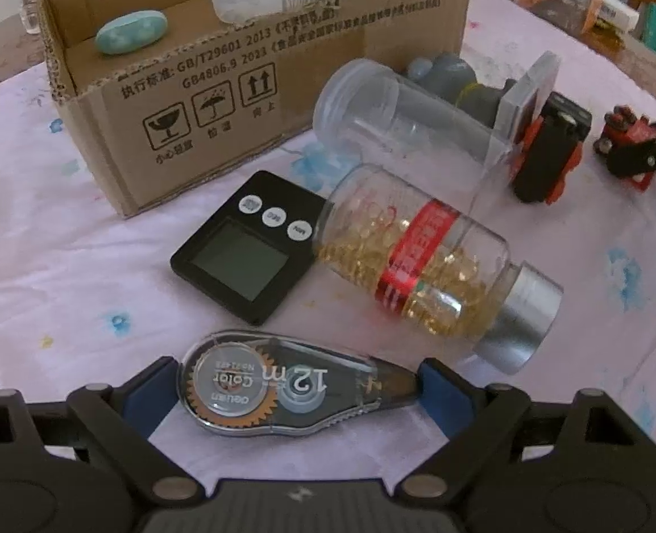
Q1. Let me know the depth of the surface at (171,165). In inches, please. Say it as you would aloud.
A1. Seven inches

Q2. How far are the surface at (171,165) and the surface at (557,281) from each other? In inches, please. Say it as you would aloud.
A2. Eight inches

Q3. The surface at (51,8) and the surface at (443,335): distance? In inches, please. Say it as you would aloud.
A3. Fifteen inches

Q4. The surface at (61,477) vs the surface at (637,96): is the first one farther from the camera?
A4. No

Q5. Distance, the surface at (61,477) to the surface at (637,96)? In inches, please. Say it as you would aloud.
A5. Eighteen inches

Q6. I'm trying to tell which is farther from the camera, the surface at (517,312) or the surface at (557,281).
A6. The surface at (557,281)

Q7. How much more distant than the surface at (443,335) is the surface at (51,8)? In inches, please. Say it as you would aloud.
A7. Four inches

